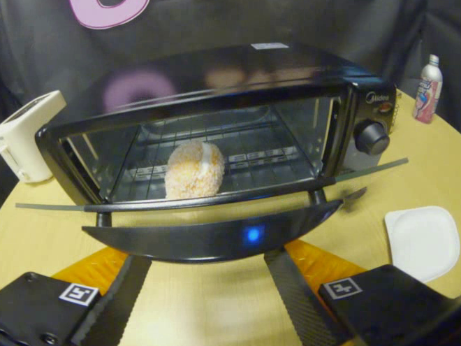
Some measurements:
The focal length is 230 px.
The physical width of the food comes out to 5.5 centimeters.
The distance between the lens and the food is 20.4 centimeters.
